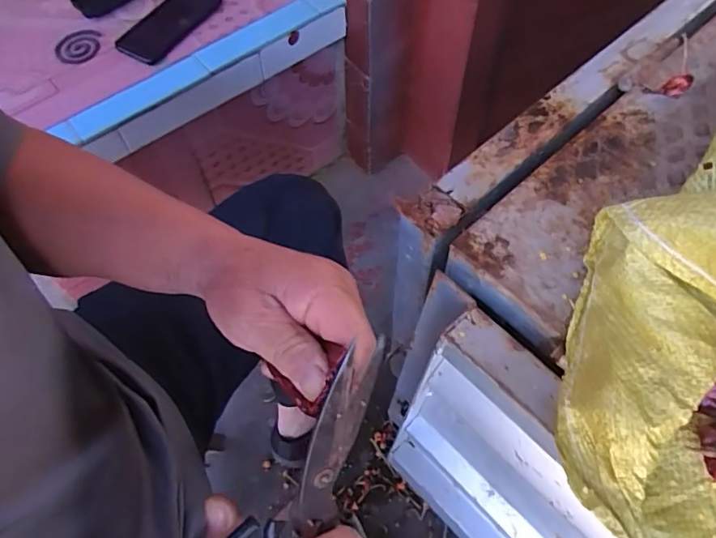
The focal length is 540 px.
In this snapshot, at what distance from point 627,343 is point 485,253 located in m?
0.117

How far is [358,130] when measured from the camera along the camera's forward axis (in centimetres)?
104.7

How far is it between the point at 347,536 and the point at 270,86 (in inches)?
30.03

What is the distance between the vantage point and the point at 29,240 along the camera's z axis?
0.350m

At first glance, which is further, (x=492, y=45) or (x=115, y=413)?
(x=492, y=45)

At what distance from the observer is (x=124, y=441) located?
35.7 centimetres

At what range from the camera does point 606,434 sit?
0.976ft

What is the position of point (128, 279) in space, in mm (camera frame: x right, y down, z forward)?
(-148, 7, 350)

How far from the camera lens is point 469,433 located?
18.33 inches

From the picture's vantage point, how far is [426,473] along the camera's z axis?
57.7cm

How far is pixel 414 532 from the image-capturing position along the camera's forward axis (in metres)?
0.817

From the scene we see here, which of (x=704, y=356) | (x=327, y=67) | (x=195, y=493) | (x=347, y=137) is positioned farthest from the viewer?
(x=347, y=137)

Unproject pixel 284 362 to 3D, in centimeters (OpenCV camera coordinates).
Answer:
(-3.7, 4.8, 27.7)

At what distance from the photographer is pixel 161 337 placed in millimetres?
551

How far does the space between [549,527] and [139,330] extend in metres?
0.422

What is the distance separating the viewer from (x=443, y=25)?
0.888 m

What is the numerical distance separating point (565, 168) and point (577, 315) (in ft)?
0.453

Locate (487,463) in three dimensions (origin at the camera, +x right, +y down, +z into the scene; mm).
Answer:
(114, 171, 480)

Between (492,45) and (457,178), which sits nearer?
(457,178)

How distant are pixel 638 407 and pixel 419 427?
0.270 meters

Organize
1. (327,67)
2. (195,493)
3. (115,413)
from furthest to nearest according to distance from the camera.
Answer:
(327,67) > (195,493) > (115,413)

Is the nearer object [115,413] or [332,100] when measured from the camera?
[115,413]

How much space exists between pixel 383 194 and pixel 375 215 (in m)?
0.049
